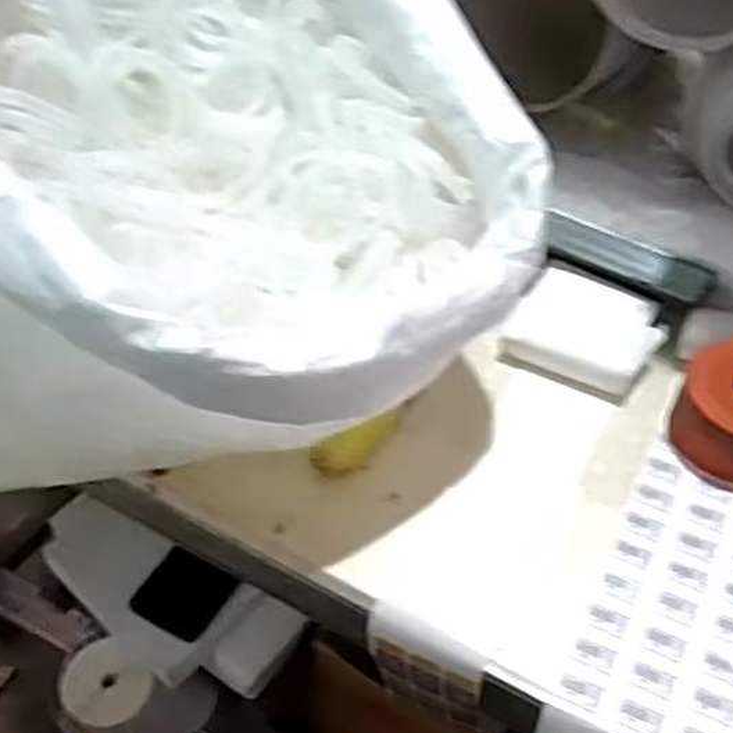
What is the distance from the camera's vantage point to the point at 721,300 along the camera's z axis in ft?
2.29

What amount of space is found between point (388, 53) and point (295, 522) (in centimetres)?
30.6

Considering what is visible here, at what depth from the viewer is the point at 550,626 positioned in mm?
527

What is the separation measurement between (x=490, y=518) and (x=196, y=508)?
0.19m

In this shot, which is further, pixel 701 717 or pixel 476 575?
pixel 476 575

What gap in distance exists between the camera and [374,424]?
621mm

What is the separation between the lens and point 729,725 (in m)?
0.48

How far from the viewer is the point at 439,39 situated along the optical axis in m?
0.59

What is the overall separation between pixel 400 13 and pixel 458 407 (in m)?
0.26

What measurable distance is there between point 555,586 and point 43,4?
0.47 metres

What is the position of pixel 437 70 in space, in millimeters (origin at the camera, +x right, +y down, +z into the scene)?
(44, -179, 588)

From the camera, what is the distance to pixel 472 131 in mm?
576

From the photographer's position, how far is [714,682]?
0.50 m

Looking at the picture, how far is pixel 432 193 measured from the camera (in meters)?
0.56

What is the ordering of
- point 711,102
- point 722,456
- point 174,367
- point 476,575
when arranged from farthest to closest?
point 711,102
point 722,456
point 476,575
point 174,367

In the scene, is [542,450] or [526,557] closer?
[526,557]

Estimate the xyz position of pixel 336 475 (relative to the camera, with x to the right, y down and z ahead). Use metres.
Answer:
(-0.020, 0.074, 0.597)

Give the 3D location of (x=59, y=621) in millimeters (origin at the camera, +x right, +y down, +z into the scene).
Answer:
(-381, 315, 1083)

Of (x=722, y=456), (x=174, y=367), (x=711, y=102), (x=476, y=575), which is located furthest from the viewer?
(x=711, y=102)

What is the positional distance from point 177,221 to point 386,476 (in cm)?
21.1

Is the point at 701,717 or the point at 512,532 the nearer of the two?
the point at 701,717

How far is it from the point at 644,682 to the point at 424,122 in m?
0.37

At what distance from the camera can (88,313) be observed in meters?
0.45
